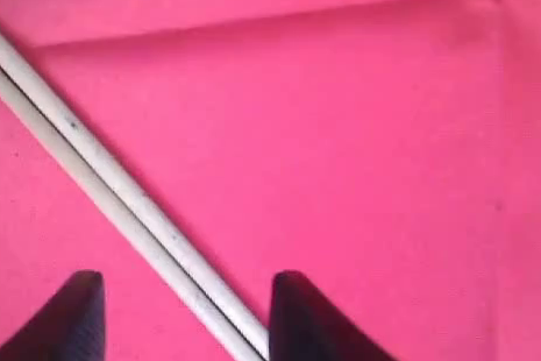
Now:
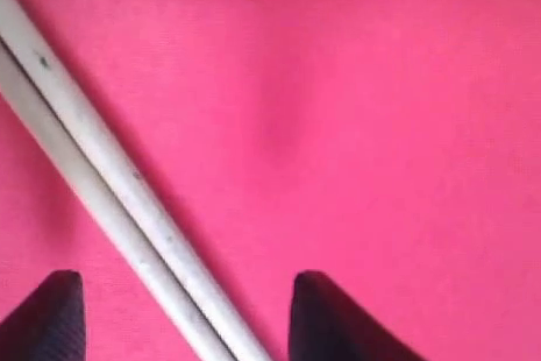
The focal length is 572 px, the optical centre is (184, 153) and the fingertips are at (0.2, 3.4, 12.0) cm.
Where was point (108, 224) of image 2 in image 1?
[128, 232]
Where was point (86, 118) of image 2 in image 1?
[105, 159]
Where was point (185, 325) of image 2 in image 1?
[193, 303]
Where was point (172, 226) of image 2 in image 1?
[173, 228]
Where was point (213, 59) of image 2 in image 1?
[185, 109]
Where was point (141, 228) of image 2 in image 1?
[151, 232]
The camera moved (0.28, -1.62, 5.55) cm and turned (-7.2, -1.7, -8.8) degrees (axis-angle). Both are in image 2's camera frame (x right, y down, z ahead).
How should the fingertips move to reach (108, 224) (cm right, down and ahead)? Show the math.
In image 1: (128, 232)
Lens distortion: small
With the camera's turn undone = (128, 232) rotated by (7.2, 1.7, 8.8) degrees = (140, 152)
Shift in y = 152 - 224 = -72 px
Pixels from centre = 152 - 153 = -1 px
Depth = (focal length × move down - pixels from centre × move ahead) / shift = (572 × (-1.62) - (-1) × 5.55) / (-72) = (-926.64 - (-5.55)) / (-72) = -921.09 / (-72) = 12.8 cm
Right of the camera = (x - centre x) × depth / focal length = (108 - 184) × 12.8 / 572 = -1.7 cm
Down from the camera = (y - centre y) × depth / focal length = (224 - 153) × 12.8 / 572 = 1.6 cm
From the fingertips = (right, down, depth) - fingertips = (-1.7, 1.6, 12.8) - (0.2, 3.4, 12.0) = (-1.9, -1.8, 0.8) cm
Between the fingers? maybe
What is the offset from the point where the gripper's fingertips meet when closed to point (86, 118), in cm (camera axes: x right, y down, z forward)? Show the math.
In image 1: (105, 159)
Lens distortion: small
With the camera's turn undone = (105, 159) rotated by (7.2, 1.7, 8.8) degrees = (127, 76)
Shift in y = 76 - 118 = -42 px
Pixels from centre = 76 - 153 = -77 px
Depth = (focal length × move down - pixels from centre × move ahead) / shift = (572 × (-1.62) - (-77) × 5.55) / (-42) = (-926.64 - (-427.35)) / (-42) = -499.29 / (-42) = 11.9 cm
Right of the camera = (x - centre x) × depth / focal length = (86 - 184) × 11.9 / 572 = -2.0 cm
Down from the camera = (y - centre y) × depth / focal length = (118 - 153) × 11.9 / 572 = -0.7 cm
From the fingertips = (right, down, depth) - fingertips = (-2.0, -0.7, 11.9) - (0.2, 3.4, 12.0) = (-2.2, -4.1, -0.1) cm
Between the fingers? no
